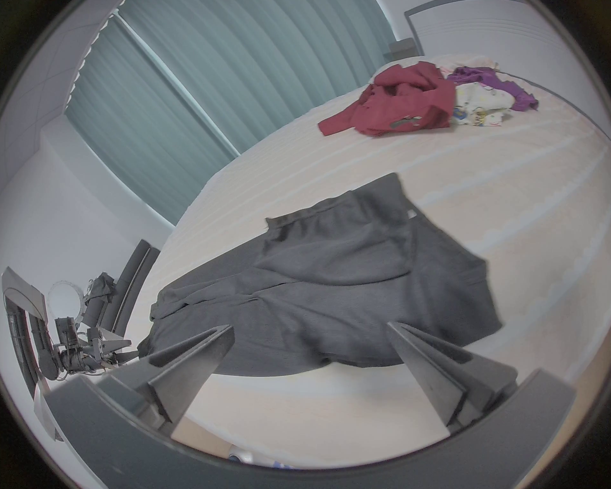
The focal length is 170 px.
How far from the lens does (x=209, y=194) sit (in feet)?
2.78

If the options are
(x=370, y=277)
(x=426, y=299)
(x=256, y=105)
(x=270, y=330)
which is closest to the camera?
(x=426, y=299)

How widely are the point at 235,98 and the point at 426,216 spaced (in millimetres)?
1734

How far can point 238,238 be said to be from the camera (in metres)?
0.34

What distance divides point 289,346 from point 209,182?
1548mm

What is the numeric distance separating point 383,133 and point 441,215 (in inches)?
9.66

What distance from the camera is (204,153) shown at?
57.10 inches

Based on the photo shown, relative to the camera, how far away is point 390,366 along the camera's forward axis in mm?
100

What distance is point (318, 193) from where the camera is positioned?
0.912 ft

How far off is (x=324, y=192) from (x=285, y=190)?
0.11 m

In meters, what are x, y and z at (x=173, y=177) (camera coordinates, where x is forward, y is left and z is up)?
(1.637, 1.654, 0.830)

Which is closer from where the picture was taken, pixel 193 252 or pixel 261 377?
pixel 261 377

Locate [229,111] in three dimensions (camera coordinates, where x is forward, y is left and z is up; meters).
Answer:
(1.172, 0.696, 1.208)

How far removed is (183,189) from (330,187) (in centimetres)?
227.9

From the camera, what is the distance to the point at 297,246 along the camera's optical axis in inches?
7.78

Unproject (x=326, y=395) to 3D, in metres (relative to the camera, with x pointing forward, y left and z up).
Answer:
(0.109, -0.018, -0.126)

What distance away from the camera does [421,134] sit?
233 millimetres

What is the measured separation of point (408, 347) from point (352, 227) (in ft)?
0.47

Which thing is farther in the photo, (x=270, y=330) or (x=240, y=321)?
(x=240, y=321)

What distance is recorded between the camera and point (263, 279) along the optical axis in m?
0.21

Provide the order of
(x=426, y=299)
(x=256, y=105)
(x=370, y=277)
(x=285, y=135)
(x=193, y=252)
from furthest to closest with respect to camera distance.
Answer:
(x=256, y=105)
(x=285, y=135)
(x=193, y=252)
(x=370, y=277)
(x=426, y=299)

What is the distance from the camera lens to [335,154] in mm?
334

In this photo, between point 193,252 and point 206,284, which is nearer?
point 206,284
